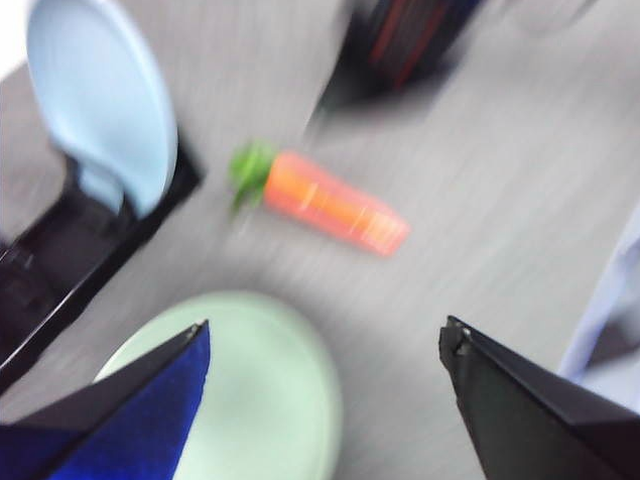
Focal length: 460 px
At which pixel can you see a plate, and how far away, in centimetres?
(250,392), 36.0 centimeters
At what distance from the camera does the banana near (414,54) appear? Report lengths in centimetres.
no banana visible
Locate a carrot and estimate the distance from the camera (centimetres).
(330,205), 41.3 centimeters
